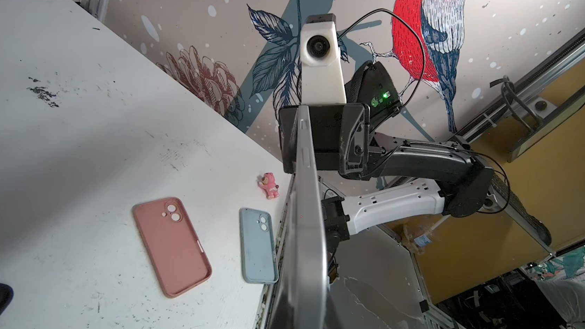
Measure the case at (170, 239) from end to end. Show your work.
Real size ≈ 15.1 cm
Edges: (155, 200), (190, 288)
Size in the image = √((190 - 155)² + (288 - 200)²) = 95 px
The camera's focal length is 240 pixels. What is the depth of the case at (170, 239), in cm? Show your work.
Depth = focal length · real size / size in the image = 240 · 15.1 / 95 = 38.1 cm
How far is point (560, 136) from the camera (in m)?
0.686
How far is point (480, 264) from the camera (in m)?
1.036
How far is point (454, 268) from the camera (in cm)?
106.8
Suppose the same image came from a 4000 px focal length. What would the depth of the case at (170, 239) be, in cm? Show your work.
Depth = focal length · real size / size in the image = 4000 · 15.1 / 95 = 635.8 cm
